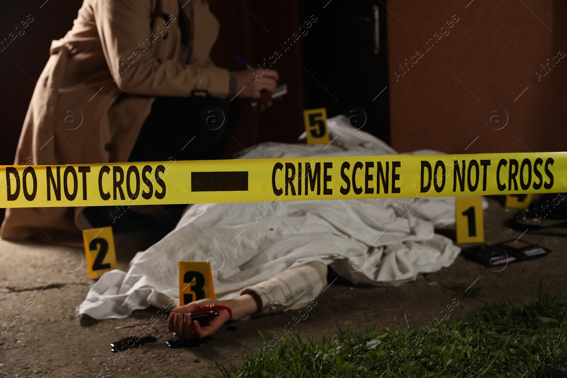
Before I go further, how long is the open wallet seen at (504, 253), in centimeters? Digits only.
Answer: 26.2
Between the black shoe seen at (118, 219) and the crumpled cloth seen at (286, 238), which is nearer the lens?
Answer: crumpled cloth
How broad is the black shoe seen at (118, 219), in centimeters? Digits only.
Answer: 8.9
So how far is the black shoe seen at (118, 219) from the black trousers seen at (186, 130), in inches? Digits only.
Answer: 15.2
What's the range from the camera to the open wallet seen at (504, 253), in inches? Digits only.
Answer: 86.5
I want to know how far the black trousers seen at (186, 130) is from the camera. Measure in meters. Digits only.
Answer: 2.389
